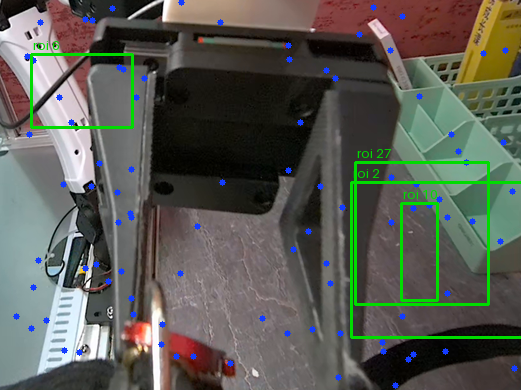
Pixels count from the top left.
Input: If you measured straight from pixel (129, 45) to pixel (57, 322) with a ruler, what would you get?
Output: approximately 47.2 cm
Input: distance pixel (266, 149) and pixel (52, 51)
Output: approximately 34.7 cm
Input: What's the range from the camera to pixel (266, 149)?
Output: approximately 16.6 cm
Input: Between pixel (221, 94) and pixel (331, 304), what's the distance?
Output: approximately 6.6 cm
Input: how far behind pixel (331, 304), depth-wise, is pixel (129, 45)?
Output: approximately 2.1 cm
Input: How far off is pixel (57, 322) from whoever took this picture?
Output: approximately 50.9 cm
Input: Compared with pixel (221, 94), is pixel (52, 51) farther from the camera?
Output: yes
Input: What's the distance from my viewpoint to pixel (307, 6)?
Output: approximately 14.1 cm
